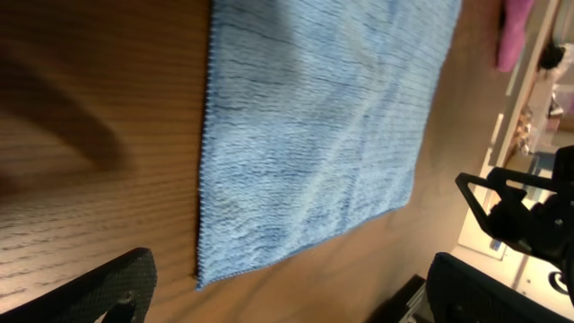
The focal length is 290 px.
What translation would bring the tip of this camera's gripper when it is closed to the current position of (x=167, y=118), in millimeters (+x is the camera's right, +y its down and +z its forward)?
(-51, -52, 28)

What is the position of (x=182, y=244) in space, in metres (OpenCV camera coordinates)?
(-0.054, 0.042, 0.148)

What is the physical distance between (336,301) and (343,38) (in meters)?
0.266

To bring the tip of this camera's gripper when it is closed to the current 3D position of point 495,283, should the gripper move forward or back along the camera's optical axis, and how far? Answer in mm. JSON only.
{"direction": "back", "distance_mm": 24}

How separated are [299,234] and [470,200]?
0.254 meters

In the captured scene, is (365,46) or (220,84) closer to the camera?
(220,84)

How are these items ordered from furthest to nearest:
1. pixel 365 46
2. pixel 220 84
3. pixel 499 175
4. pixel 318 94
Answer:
1. pixel 499 175
2. pixel 365 46
3. pixel 318 94
4. pixel 220 84

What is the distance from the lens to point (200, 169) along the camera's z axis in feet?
0.466

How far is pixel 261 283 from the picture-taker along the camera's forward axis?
20.7cm

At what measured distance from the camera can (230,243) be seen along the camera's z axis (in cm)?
16.6

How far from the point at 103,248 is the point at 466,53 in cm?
46.8

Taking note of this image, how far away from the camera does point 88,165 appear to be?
0.351ft

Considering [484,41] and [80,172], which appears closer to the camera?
[80,172]

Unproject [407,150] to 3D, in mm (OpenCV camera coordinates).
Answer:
(135, -13, 332)

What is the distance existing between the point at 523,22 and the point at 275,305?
0.570 metres

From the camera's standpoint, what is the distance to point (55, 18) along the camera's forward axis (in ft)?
0.292

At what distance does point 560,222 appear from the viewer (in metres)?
0.250

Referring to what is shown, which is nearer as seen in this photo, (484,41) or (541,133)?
(484,41)

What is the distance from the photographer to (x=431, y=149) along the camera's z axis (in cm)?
40.5

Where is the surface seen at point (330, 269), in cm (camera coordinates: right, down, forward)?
(4.0, 10.4, 28.1)

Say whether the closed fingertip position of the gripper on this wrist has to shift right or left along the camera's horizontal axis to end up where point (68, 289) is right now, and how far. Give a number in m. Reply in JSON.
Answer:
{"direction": "left", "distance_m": 0.049}

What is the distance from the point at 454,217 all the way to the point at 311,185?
0.624 metres

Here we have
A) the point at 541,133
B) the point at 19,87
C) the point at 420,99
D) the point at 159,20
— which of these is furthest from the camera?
the point at 541,133

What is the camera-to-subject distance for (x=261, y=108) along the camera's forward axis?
0.516 feet

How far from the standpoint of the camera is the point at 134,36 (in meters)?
0.105

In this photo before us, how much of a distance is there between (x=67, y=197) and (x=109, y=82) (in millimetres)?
45

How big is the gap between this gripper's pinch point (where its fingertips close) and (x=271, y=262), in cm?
10.9
